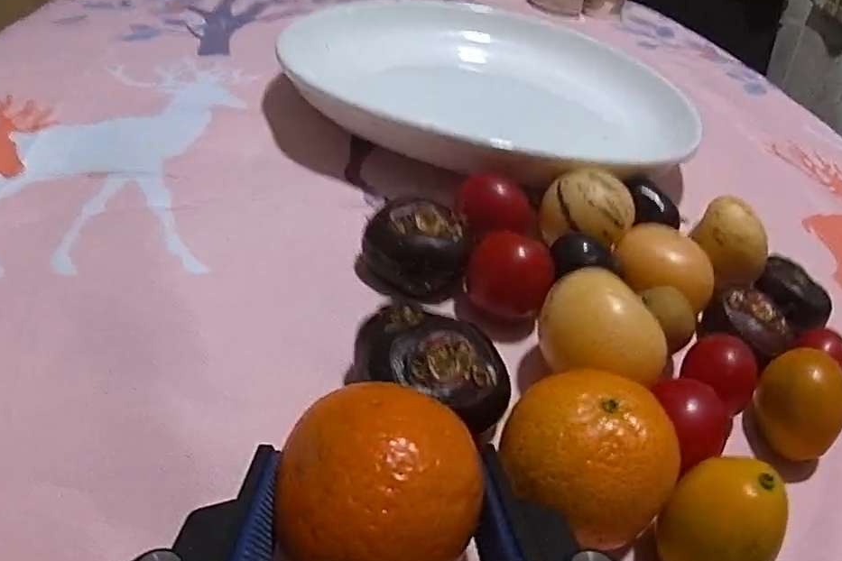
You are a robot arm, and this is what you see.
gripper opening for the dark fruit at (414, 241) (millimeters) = 37
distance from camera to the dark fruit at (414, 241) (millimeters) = 190
